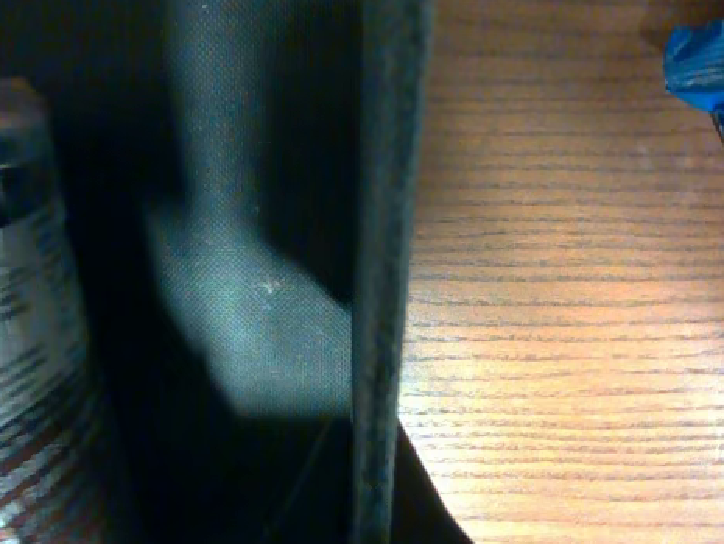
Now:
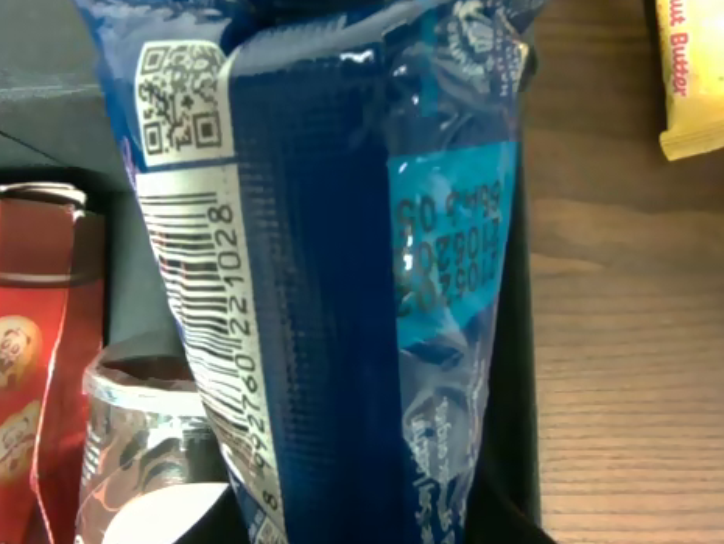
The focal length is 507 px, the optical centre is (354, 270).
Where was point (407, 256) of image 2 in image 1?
moved
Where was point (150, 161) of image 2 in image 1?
moved
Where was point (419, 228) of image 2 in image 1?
moved
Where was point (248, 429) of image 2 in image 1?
moved
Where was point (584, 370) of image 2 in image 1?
[555, 99]
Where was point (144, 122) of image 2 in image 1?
moved
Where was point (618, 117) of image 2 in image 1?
out of view
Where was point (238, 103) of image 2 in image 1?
moved
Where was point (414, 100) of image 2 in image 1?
moved
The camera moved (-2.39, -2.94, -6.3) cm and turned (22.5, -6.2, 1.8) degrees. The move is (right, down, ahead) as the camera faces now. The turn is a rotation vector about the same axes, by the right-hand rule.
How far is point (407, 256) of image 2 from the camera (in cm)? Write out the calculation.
Same point in image 1: it moved, so can't triangulate
Depth: about 4.8 cm
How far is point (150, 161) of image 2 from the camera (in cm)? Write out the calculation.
Same point in image 1: it moved, so can't triangulate
Depth: about 5.2 cm
